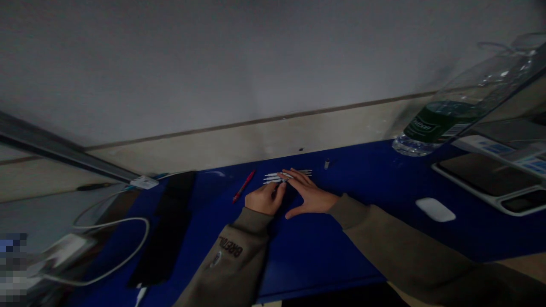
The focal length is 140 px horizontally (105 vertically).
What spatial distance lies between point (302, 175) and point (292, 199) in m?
0.09

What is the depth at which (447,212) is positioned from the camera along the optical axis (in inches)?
9.92

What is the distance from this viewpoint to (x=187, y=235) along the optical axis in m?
0.35

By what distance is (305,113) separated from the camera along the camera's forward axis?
0.36 metres

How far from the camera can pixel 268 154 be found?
48.4cm

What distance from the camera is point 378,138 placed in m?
0.47

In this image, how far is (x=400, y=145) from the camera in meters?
0.40

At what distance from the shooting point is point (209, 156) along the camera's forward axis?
478mm

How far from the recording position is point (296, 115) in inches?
14.12

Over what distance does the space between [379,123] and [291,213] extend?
0.44 metres

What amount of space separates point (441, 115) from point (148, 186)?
2.813ft

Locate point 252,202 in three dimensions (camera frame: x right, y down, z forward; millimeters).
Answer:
(-45, 141, 306)

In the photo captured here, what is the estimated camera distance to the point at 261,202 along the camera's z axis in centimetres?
29.4

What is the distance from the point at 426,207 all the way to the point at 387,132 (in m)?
0.32

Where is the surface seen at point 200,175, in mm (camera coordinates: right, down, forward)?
(-247, 102, 502)

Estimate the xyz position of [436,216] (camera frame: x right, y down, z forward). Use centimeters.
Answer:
(33.5, 17.2, 25.5)

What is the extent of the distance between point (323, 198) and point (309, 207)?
0.131ft
